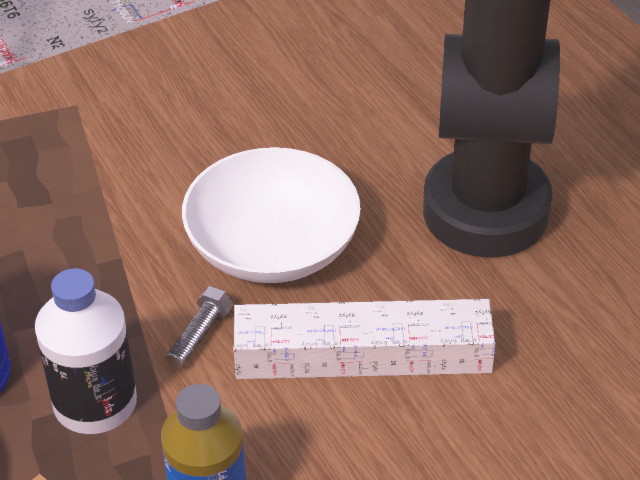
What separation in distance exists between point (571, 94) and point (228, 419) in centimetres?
54.9

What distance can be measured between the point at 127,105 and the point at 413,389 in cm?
42.4

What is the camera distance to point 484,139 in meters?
1.183

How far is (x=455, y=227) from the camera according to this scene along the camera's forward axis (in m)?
1.232

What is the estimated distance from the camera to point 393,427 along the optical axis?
1127 millimetres

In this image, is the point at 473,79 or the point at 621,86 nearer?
the point at 473,79

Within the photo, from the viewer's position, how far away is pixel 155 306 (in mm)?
1215

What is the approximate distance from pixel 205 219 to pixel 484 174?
239mm

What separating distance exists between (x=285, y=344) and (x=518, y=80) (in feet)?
0.883

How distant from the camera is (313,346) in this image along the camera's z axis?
3.725 ft

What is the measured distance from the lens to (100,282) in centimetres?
123.4

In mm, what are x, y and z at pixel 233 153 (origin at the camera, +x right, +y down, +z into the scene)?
(-78, -78, 1343)

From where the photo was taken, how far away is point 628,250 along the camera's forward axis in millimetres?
1254

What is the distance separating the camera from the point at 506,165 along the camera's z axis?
1202 mm

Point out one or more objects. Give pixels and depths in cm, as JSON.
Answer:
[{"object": "bolt", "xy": [199, 325], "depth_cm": 117.5}, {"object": "box", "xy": [363, 339], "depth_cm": 114.0}]

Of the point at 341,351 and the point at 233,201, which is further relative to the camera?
the point at 233,201

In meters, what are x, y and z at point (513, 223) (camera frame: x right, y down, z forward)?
(0.160, -0.014, 1.228)

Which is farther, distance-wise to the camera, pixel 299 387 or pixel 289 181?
pixel 289 181
